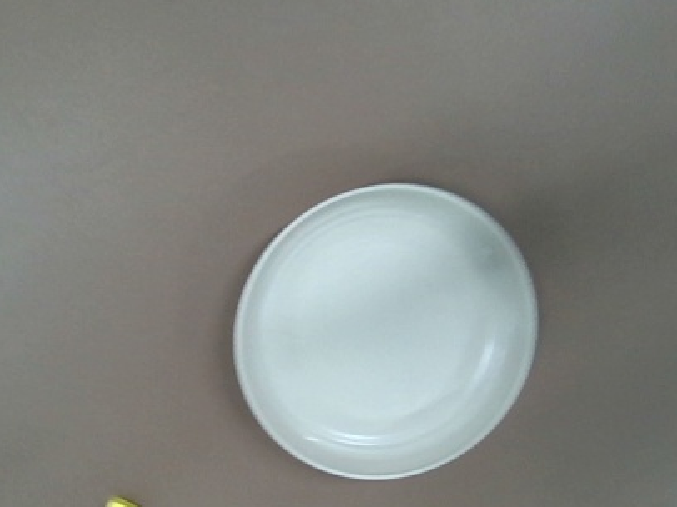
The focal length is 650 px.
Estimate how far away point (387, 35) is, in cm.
38.9
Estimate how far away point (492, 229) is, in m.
0.41
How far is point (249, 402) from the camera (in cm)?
41.7
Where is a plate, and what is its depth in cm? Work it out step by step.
Location: (389, 319)
Endpoints: (235, 331), (536, 331)
Size in pixels = 536 - 235 = 301 px
Physical size ≈ 19.8 cm
Distance = focal length * physical size / size in pixels = 650 * 19.8 / 301 = 42.8 cm
